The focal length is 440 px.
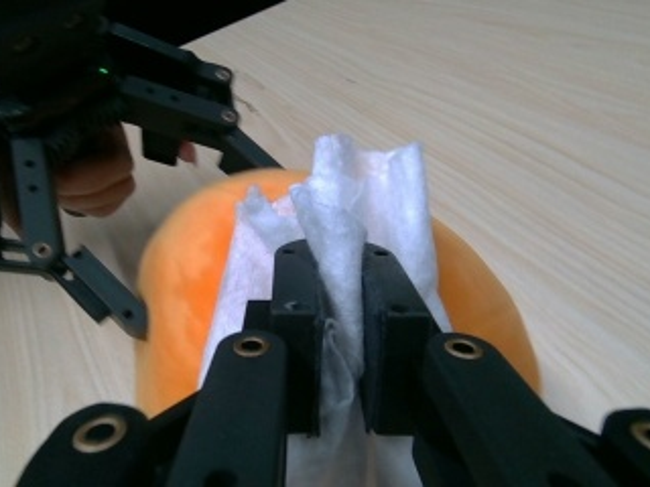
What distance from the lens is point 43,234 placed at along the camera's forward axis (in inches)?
5.64

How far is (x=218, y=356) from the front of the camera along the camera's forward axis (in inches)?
2.57

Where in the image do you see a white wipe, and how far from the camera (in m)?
(334, 218), 0.098 m

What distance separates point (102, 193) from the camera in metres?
0.206

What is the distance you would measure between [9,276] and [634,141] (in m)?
0.391

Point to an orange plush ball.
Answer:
[181, 274]

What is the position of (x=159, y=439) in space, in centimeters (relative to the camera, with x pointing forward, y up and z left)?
(6.0, -2.8, 2.3)

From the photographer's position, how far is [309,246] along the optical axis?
10.0cm

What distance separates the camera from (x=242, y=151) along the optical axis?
0.613 feet

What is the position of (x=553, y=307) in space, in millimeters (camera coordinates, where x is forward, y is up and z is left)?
(203, -28, -100)

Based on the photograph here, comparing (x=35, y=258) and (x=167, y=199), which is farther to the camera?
(x=167, y=199)

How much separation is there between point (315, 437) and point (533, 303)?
0.159m

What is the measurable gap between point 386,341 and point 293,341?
0.016 metres

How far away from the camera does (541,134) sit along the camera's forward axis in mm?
288

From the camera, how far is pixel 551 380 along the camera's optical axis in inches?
7.13

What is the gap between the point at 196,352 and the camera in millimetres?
101

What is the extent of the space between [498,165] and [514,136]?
1.24 inches

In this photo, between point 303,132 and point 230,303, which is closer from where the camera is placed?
point 230,303

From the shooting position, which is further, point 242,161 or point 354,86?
point 354,86
